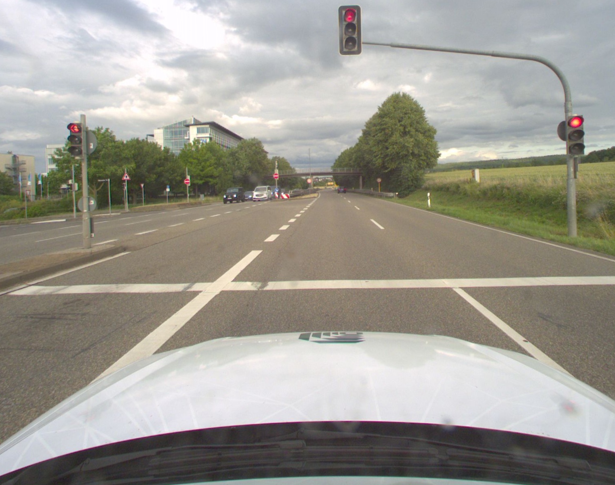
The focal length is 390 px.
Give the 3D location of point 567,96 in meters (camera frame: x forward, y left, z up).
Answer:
(10.54, -7.56, 4.15)

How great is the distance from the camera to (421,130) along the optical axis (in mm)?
47356

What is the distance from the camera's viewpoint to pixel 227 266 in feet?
25.7

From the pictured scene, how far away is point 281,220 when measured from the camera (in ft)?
59.1

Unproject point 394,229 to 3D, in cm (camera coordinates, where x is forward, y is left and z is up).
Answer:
(1354, -305, 46)

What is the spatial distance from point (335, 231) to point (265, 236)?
2422mm

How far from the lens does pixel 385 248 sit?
942 cm

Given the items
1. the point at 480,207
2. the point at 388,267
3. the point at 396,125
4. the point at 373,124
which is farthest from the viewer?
the point at 373,124

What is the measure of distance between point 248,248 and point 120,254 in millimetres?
3052

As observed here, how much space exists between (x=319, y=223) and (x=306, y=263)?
27.5ft

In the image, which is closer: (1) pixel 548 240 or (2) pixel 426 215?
(1) pixel 548 240

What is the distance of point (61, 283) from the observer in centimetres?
699

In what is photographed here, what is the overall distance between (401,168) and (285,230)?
120 feet

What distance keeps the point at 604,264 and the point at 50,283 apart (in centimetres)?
976

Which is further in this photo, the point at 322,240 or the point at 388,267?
the point at 322,240

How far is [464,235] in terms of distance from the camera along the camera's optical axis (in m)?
11.4

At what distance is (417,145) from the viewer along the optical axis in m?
46.0

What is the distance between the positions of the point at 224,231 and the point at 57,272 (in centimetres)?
654

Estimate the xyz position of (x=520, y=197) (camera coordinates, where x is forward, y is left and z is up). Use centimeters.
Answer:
(2085, -1171, 241)

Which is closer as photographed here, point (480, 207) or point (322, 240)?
point (322, 240)

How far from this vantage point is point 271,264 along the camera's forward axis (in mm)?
8002

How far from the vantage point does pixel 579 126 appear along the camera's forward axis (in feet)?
33.9

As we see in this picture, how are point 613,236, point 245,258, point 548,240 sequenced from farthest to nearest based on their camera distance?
1. point 613,236
2. point 548,240
3. point 245,258
